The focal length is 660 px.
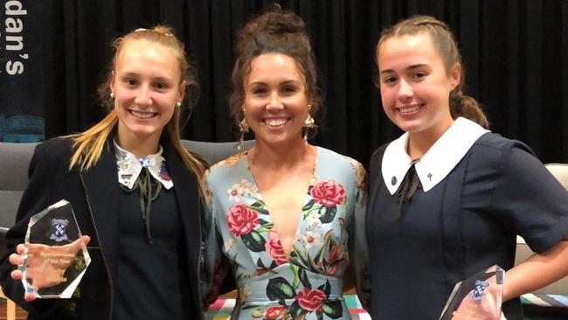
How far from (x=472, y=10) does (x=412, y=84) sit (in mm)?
3205

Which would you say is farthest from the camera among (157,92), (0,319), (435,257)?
(0,319)

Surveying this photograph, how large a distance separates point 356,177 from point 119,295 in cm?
75

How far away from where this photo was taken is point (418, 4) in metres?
4.56

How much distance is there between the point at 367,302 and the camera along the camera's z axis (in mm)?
1938

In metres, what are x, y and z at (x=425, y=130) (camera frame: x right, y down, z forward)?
(0.35, -0.07, 1.63)

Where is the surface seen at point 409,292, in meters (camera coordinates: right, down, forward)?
(0.30, 0.31, 1.57)

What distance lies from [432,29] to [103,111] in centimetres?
353

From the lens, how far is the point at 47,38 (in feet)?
15.3

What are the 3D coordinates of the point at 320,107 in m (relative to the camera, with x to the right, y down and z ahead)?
(0.12, -0.17, 2.11)

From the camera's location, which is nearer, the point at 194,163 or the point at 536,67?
the point at 194,163

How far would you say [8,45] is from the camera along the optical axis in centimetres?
470

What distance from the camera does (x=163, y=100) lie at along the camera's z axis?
1.81 metres

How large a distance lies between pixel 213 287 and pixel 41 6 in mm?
3421

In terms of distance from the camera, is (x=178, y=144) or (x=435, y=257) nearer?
(x=435, y=257)

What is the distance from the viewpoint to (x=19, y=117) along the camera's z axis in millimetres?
4719

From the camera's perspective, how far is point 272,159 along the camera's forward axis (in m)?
1.99

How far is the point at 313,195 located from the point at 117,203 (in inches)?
21.5

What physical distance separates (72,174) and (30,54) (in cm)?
335

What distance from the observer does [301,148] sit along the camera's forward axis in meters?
2.02

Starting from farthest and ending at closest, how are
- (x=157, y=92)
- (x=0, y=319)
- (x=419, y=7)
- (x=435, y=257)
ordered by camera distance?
(x=419, y=7) > (x=0, y=319) > (x=157, y=92) > (x=435, y=257)

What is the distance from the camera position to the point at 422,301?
5.09 ft

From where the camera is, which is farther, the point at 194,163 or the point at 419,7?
the point at 419,7
